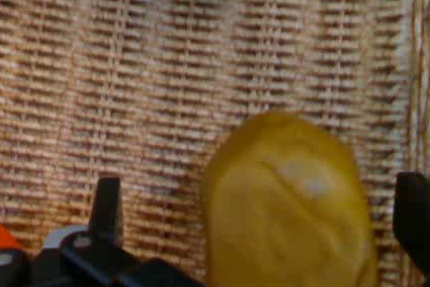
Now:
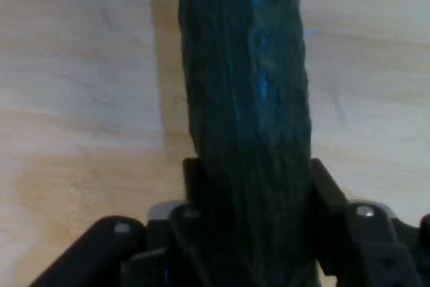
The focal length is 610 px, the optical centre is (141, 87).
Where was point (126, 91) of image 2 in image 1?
out of view
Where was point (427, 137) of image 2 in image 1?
out of view
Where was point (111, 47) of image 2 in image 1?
out of view
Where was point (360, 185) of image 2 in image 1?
out of view
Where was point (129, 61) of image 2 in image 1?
out of view
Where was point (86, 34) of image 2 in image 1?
out of view
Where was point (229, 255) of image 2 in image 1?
on the gripper
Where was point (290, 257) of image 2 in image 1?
out of view
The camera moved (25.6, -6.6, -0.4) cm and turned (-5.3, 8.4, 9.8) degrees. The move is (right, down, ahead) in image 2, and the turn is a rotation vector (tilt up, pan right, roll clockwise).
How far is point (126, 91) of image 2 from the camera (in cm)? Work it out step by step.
Same point in image 1: out of view, so can't triangulate
Estimated depth: about 25.7 cm
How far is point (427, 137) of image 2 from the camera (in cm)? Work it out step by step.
Same point in image 1: out of view, so can't triangulate
Estimated depth: about 24.9 cm
